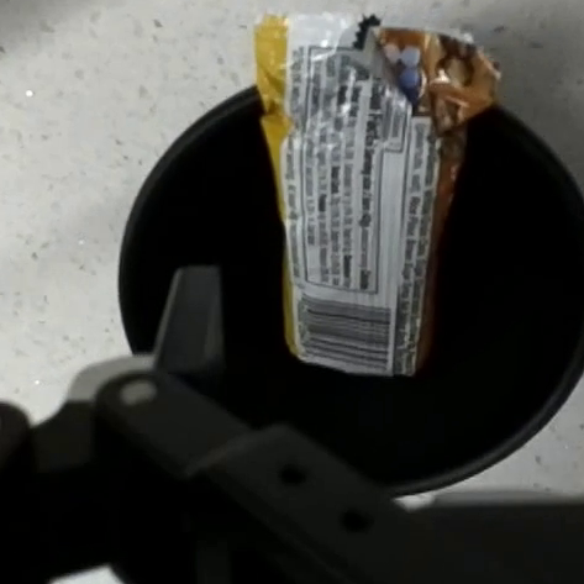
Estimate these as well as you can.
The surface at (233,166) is 0.06 meters above the counter.
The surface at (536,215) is 0.06 meters above the counter.
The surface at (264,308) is 0.06 meters above the counter.
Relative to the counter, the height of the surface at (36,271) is 0.00 meters.
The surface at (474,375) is 0.05 meters above the counter.
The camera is 0.26 meters above the counter.
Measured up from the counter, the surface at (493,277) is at 0.05 meters.
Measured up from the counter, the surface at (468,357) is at 0.05 meters.
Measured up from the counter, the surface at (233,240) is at 0.06 meters.
